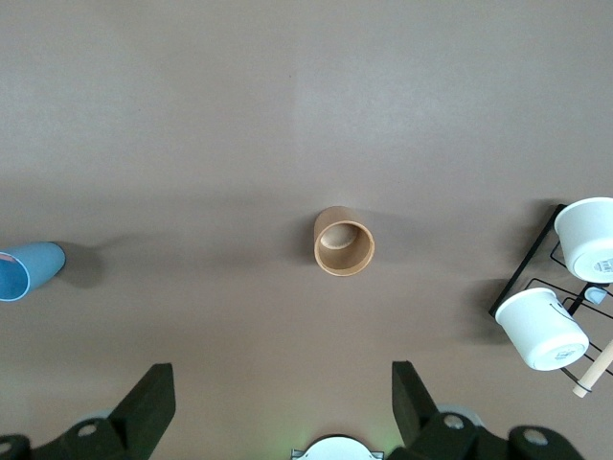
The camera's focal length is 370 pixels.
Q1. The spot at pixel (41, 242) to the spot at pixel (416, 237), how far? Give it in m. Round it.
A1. I'd say 0.63 metres.

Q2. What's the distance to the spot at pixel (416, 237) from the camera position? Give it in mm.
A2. I'd estimate 628 millimetres.

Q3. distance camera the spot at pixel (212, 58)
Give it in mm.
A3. Its depth is about 565 millimetres.

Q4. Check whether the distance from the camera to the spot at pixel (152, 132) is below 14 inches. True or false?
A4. false

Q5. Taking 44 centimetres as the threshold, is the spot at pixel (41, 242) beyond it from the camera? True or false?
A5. true

